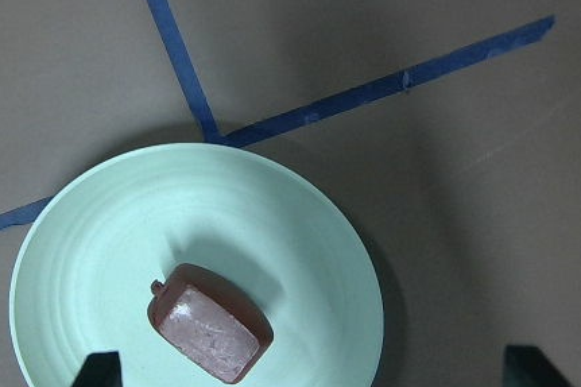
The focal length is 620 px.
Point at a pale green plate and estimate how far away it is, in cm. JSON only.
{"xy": [219, 208], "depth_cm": 33.9}
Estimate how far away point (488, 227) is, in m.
0.340
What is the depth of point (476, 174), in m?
0.334
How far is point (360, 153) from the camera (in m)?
0.335
